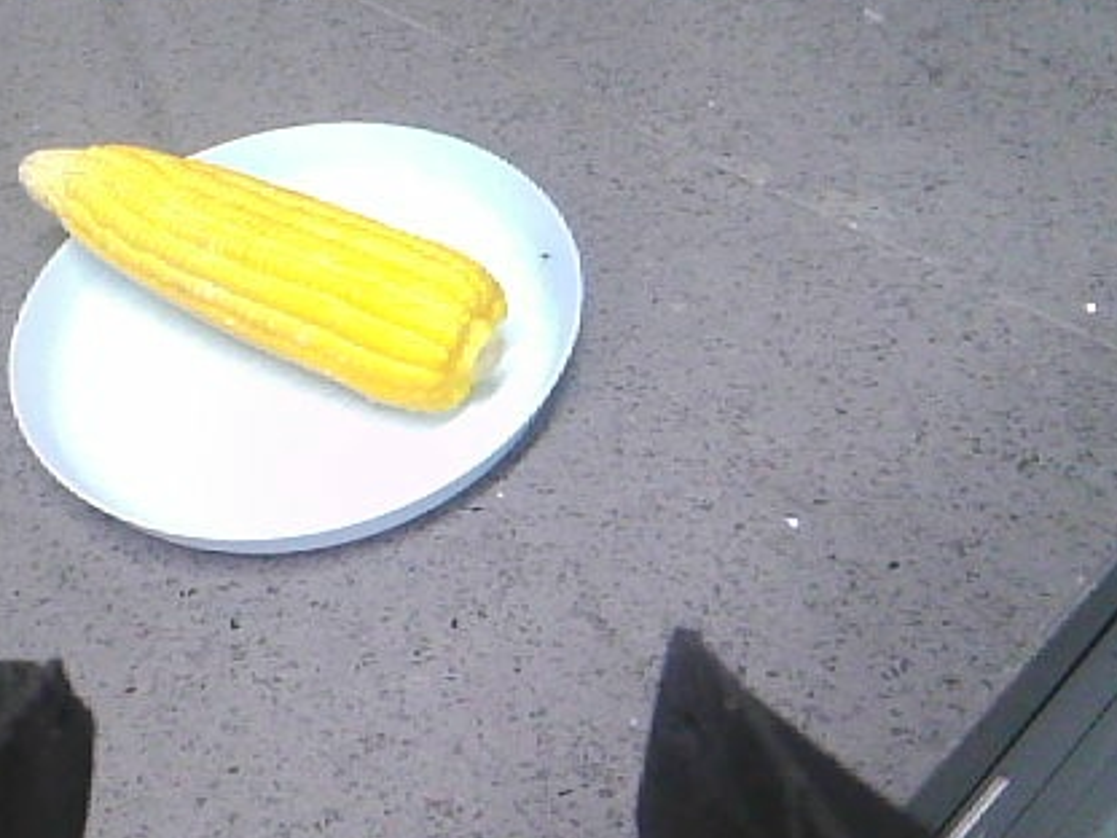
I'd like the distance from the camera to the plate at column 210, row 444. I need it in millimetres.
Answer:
404
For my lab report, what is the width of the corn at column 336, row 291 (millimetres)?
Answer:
47
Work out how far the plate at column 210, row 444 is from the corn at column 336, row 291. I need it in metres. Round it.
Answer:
0.06
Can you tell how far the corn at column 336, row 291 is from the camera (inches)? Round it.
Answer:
15
